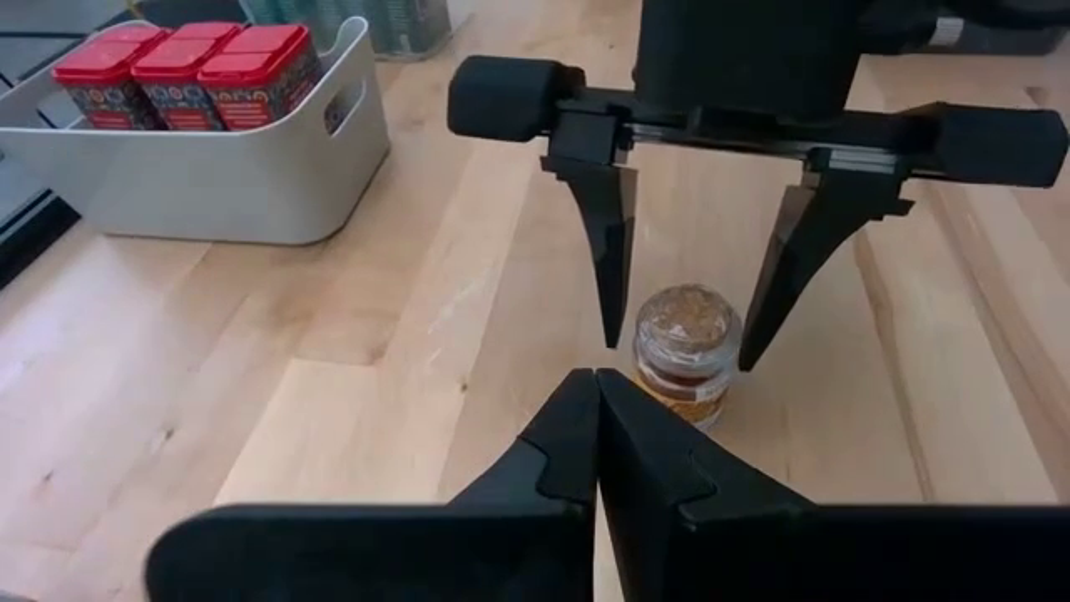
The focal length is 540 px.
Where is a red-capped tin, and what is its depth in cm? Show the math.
Location: (258, 77)
Edge pixels: (215, 103), (311, 42)
Size in the image = √((311 − 215)² + (103 − 42)²) = 114 px
Real size ≈ 6.8 cm
Distance = focal length × real size ÷ size in the image = 540 × 6.8 ÷ 114 = 32.2 cm
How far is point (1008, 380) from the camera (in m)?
0.23
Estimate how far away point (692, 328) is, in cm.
19.4
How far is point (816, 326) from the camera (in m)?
0.26
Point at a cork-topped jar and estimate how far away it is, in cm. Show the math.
Location: (689, 326)
Edge pixels: (637, 329), (737, 372)
Size in the image = √((737 − 637)² + (372 − 329)²) = 109 px
Real size ≈ 4.0 cm
Distance = focal length × real size ÷ size in the image = 540 × 4.0 ÷ 109 = 19.8 cm
